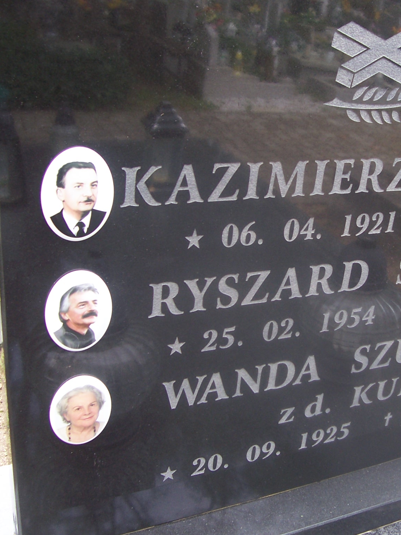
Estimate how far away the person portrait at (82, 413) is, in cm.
120.4
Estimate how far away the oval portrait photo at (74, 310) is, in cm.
111.2
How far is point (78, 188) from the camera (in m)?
1.020
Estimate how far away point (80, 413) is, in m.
1.195
